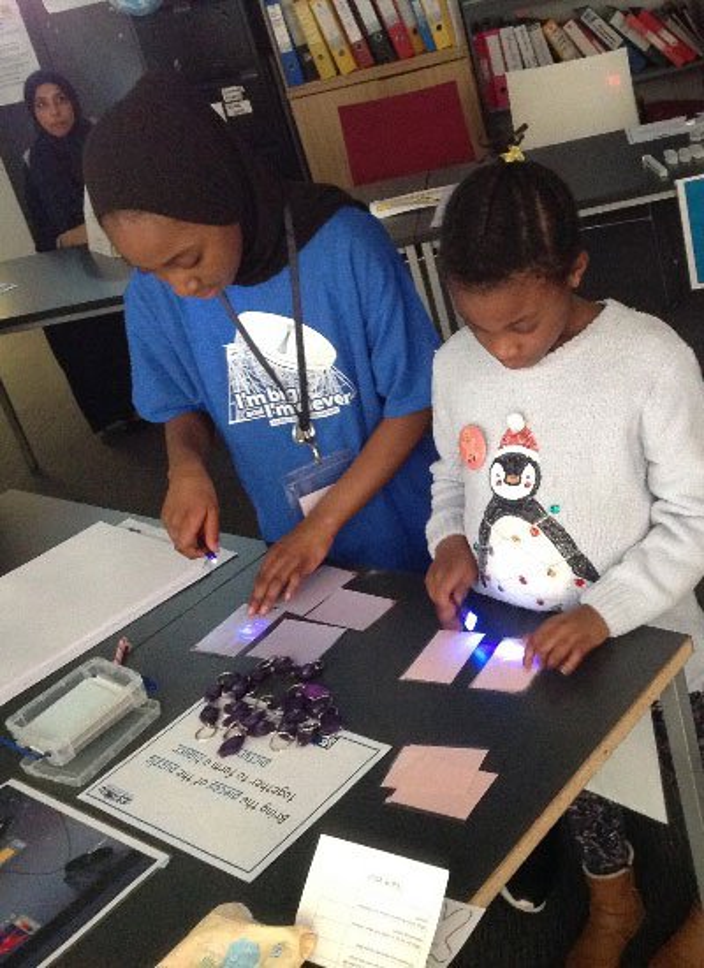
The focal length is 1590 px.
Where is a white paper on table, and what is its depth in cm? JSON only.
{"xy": [231, 791], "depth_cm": 168.2}
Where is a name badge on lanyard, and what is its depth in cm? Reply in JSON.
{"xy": [301, 432], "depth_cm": 208.9}
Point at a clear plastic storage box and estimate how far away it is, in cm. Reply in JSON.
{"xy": [83, 720], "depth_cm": 181.3}
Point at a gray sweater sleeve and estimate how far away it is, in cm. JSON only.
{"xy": [444, 469], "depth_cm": 200.5}
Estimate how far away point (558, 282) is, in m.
1.78
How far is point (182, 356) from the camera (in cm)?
214.6
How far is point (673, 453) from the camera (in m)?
1.77
